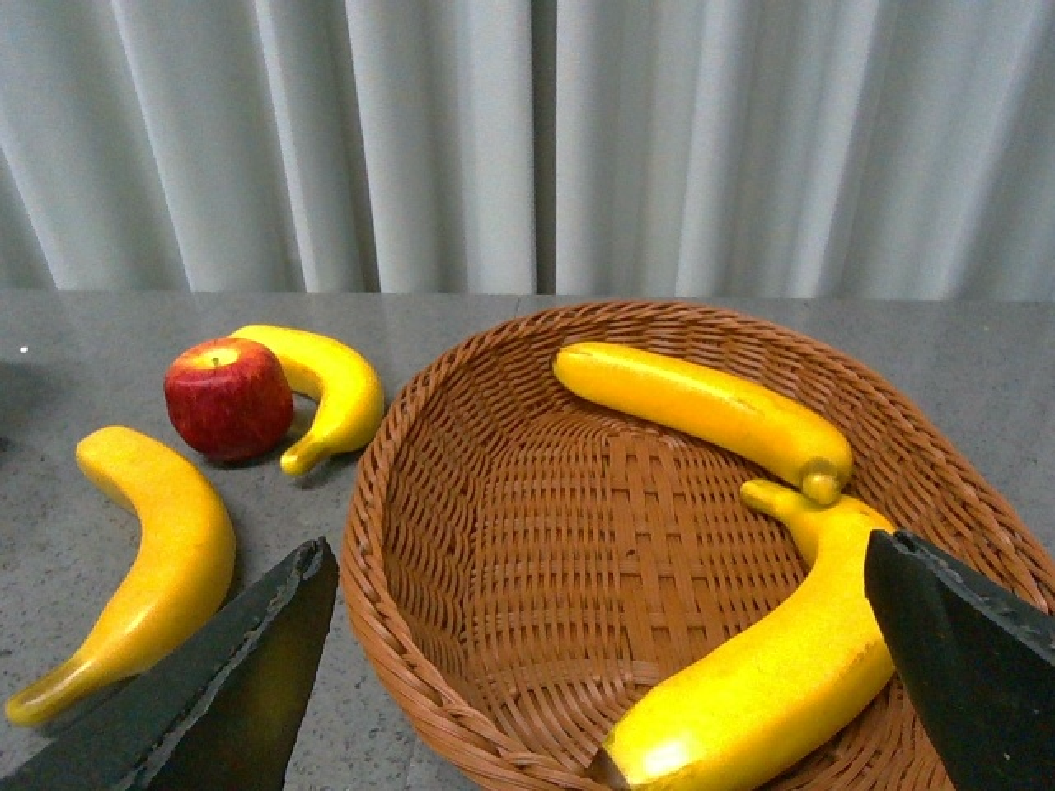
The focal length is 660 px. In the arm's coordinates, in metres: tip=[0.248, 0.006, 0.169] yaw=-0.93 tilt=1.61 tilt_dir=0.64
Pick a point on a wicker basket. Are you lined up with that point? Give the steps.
Wicker basket: at (551, 551)
Where the gripper would land if lowered vertically: below the image
Error right in the image ≈ -0.002 m
Error up in the image ≈ 0.163 m
Image right, in the arm's axes = (cos(yaw), sin(yaw)) = (cos(-0.93), sin(-0.93)) = (0.598, -0.802)
Image up, in the arm's axes = (-sin(yaw), cos(yaw)) = (0.802, 0.598)
Move = error right × image right + error up × image up = -0.002 × (0.598, -0.802) + 0.163 × (0.802, 0.598) = (0.130, 0.099) m
New position = tip + move = (0.248, 0.006) + (0.130, 0.099) = (0.378, 0.105) m
Length of the move = √(0.130² + 0.099²) = 0.163 m
Lined up (within 0.02 m)? 0.163 ≥ 0.02, so no
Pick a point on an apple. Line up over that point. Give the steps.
Apple: at (228, 396)
Where the gripper would land if lowered vertically: below the image
Error right in the image ≈ -0.179 m
Error up in the image ≈ 0.242 m
Image right, in the arm's axes = (cos(yaw), sin(yaw)) = (cos(-0.93), sin(-0.93)) = (0.598, -0.802)
Image up, in the arm's axes = (-sin(yaw), cos(yaw)) = (0.802, 0.598)
Move = error right × image right + error up × image up = -0.179 × (0.598, -0.802) + 0.242 × (0.802, 0.598) = (0.087, 0.288) m
New position = tip + move = (0.248, 0.006) + (0.087, 0.288) = (0.335, 0.294) m
Length of the move = √(0.087² + 0.288²) = 0.301 m
Lined up already (within 0.02 m)? 0.301 ≥ 0.02, so no
